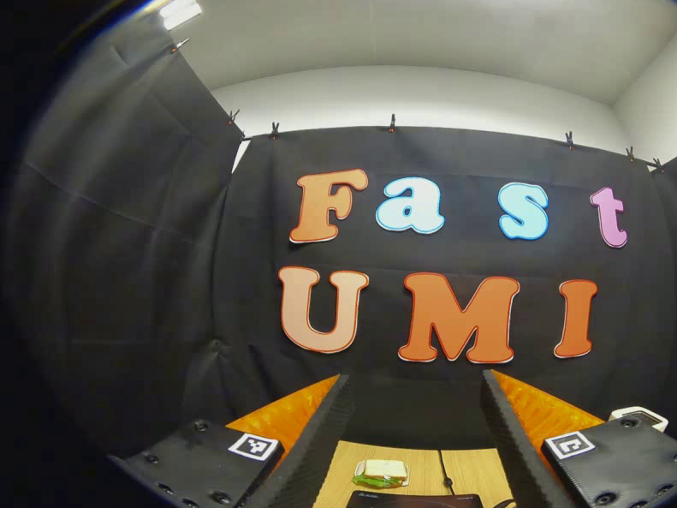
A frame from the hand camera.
Q1. Find the distance between pixel (464, 192) and the camera. (in inches) Answer in JSON.
A1. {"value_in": 34.5}

Q2. How far into the scene is pixel (457, 80), counting from the camera, in inches? Answer in JSON.
A2. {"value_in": 64.7}

Q3. farther from camera: pixel (213, 309) or pixel (473, 301)? Answer in JSON.
A3. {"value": "pixel (213, 309)"}

Q4. how far away is pixel (504, 344) from the camera in this shot
(in inches) Answer in JSON.
A4. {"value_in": 25.7}

Q5. Give me the depth of pixel (376, 313). (in inches) Answer in JSON.
A5. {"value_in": 32.5}

Q6. Find the distance between pixel (600, 331) and the camera. (in inches) Answer in JSON.
A6. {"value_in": 20.6}

Q7. Say how far pixel (457, 80) is from pixel (504, 344). (in inches) Answer in JSON.
A7. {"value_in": 86.6}

